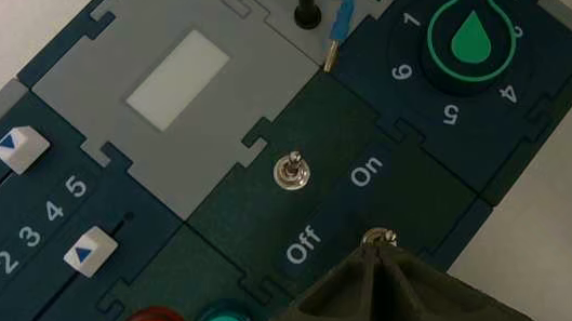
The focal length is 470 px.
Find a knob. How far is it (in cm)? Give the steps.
Position in the image: (470, 35)
Endpoints: (438, 7), (512, 53)
Size in the image = √((512 − 438)² + (53 − 7)²) = 87 px
Actual size ≈ 4.1 cm
Depth = focal length × actual size / size in the image = 470 × 4.1 / 87 = 22.1 cm
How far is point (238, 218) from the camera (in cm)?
22.3
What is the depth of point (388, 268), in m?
0.12
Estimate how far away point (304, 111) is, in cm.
23.1
